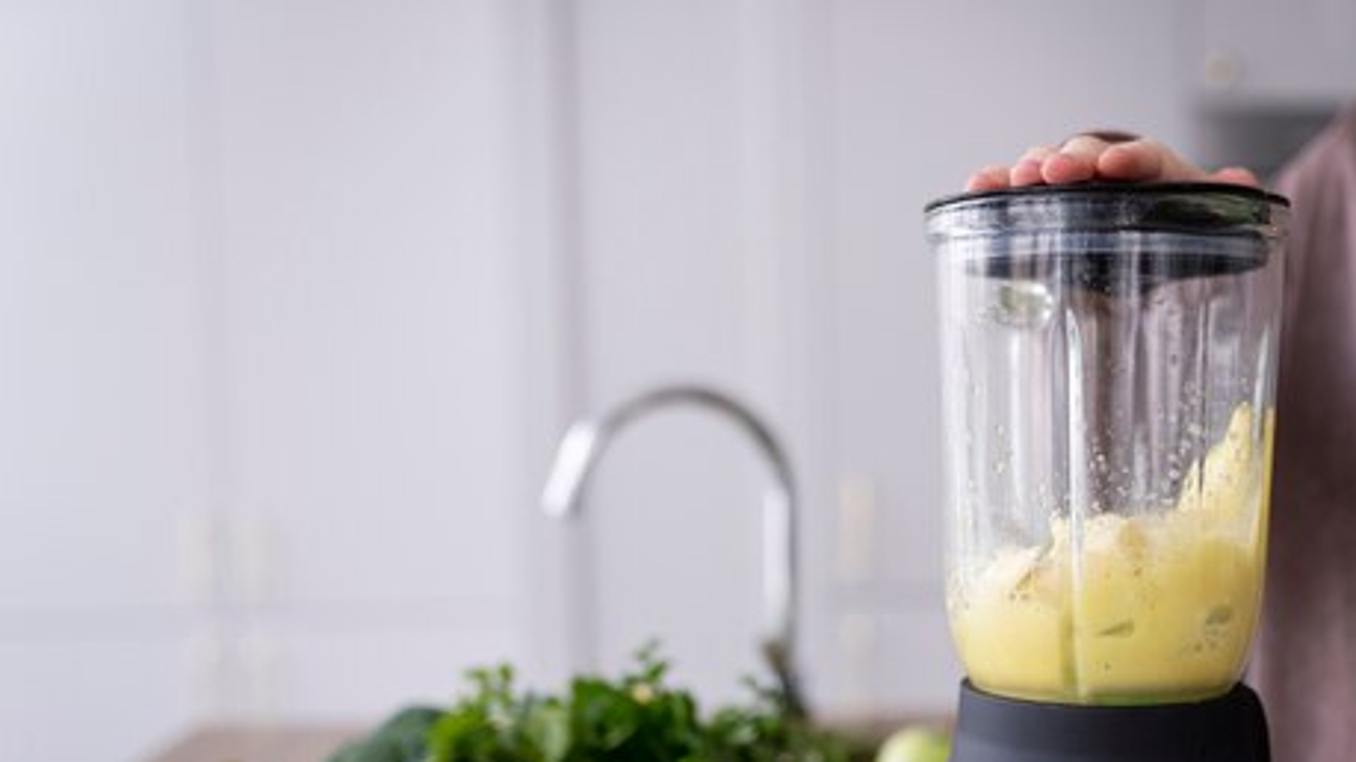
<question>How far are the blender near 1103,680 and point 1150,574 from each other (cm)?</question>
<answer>4.6 cm.</answer>
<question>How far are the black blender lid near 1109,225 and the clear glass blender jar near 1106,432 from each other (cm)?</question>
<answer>8.9 cm.</answer>
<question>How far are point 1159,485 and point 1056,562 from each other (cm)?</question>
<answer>5.5 cm.</answer>
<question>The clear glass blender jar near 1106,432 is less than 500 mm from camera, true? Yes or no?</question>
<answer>No.</answer>
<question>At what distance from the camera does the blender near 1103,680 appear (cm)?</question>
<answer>112.2 cm.</answer>
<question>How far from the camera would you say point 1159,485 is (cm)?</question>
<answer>114.9 cm.</answer>
